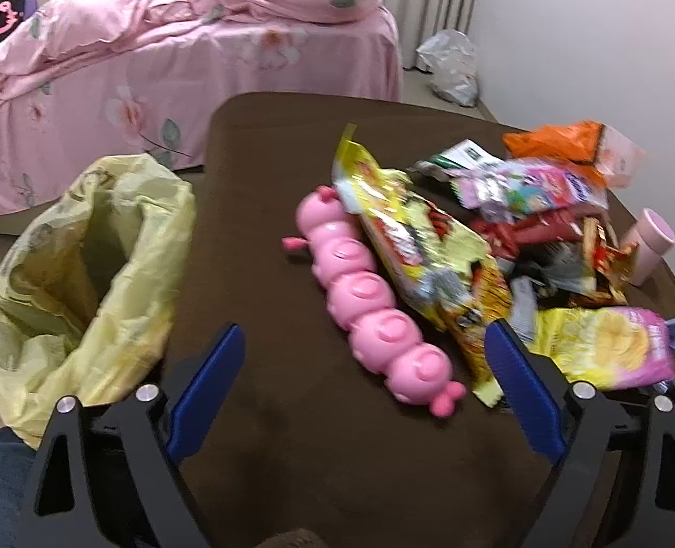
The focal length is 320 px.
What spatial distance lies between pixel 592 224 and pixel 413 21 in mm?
2173

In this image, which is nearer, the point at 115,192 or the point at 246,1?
the point at 115,192

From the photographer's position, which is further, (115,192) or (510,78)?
(510,78)

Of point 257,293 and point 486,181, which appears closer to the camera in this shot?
point 257,293

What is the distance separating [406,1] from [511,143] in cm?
206.9

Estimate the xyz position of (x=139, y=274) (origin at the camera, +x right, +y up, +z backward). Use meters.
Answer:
(-0.115, -0.003, -0.162)

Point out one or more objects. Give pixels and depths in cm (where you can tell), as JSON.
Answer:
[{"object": "yellow trash bag", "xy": [76, 284]}, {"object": "pink caterpillar toy", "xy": [372, 304], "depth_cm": 15.4}, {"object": "brown table", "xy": [261, 199], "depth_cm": 22.7}]

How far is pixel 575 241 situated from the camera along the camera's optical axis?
18.2 cm

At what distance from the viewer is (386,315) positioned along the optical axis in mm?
150

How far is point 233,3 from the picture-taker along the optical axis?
1.169 feet

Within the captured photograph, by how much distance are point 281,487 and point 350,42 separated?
0.503m

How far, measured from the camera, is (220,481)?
0.115 meters

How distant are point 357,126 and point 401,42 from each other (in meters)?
2.030

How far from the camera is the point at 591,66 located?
2.101ft

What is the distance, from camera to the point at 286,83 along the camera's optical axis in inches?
16.88

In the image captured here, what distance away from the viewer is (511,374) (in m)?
0.086

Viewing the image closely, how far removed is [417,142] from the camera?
1.034 feet

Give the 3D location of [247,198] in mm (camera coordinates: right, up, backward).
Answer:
(-66, 54, -225)
